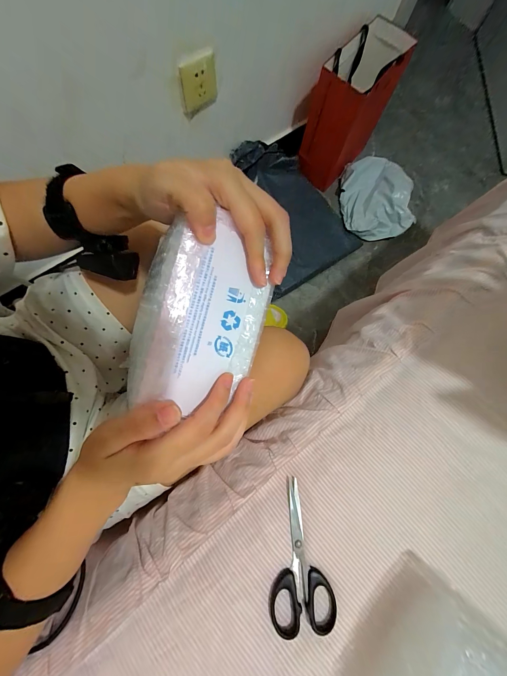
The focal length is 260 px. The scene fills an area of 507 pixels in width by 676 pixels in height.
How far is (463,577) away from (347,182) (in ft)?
3.434

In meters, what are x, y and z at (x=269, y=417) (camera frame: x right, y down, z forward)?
(0.022, 0.109, 0.363)

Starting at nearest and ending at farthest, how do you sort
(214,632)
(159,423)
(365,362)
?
(159,423) → (214,632) → (365,362)

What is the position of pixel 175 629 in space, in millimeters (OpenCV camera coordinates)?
(-77, 285, 258)

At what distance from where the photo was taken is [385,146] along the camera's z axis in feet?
3.407

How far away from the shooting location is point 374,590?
27.0 cm

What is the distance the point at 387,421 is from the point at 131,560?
336 millimetres

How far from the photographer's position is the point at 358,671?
0.811ft

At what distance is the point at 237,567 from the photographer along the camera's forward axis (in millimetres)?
272

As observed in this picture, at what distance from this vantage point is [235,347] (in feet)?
0.664

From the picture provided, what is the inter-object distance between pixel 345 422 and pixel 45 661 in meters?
0.387

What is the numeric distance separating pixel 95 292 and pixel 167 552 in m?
0.327

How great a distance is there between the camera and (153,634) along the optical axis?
0.848 feet

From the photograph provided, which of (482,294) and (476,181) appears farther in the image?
(476,181)

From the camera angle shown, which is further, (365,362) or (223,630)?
(365,362)

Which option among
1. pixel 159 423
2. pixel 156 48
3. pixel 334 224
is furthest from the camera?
pixel 334 224

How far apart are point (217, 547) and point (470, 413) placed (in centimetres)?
32.7

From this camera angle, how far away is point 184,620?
259 mm

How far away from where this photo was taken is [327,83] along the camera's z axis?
0.713 metres

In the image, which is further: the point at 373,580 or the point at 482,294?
the point at 482,294

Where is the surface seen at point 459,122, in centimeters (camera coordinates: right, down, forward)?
(75.9, -79.2, 97.0)

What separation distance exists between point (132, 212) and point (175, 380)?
15.0cm

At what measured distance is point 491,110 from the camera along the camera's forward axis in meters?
0.930
